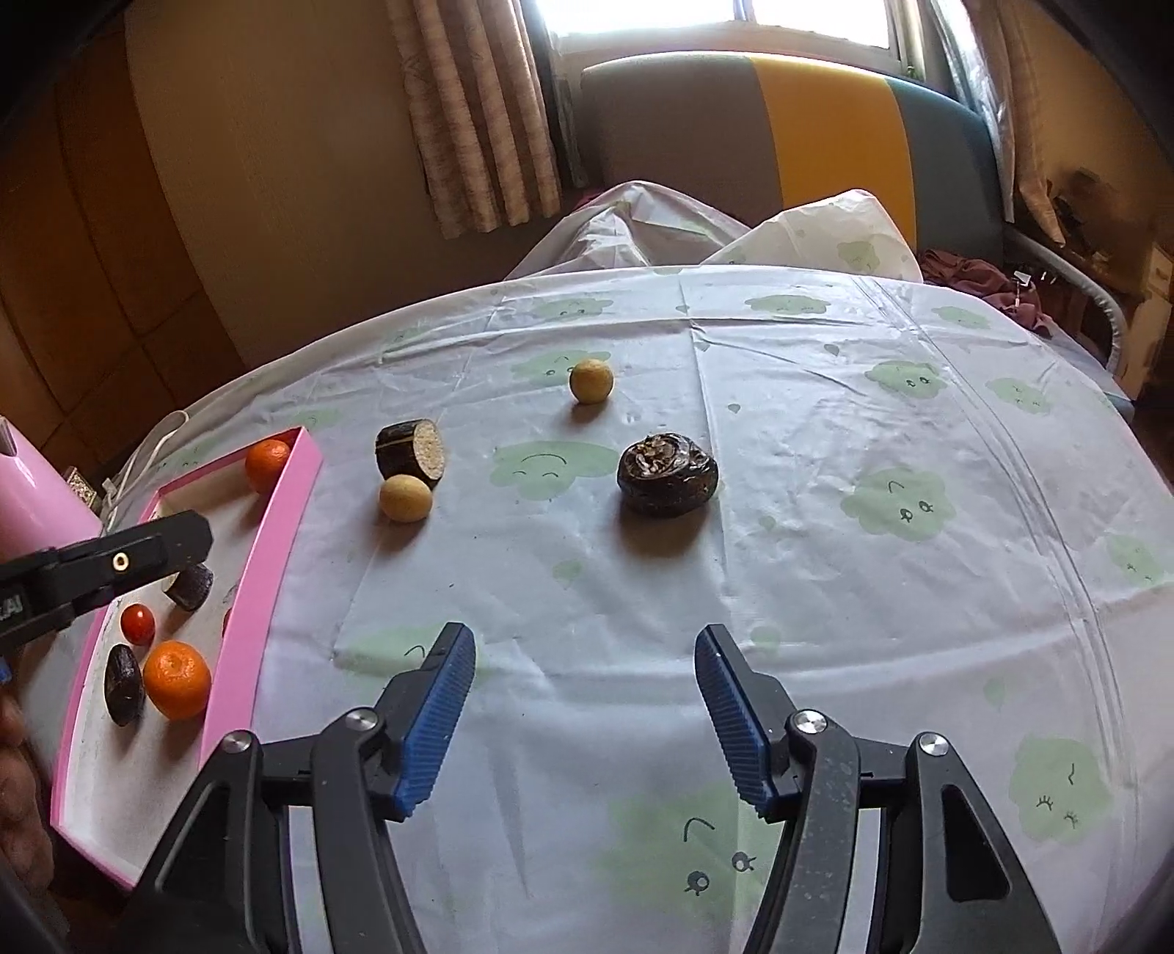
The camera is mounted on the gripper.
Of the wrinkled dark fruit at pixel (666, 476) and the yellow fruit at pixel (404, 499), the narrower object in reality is the yellow fruit.
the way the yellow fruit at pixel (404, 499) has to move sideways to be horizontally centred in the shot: right.
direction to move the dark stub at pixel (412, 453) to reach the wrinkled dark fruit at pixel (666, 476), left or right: right
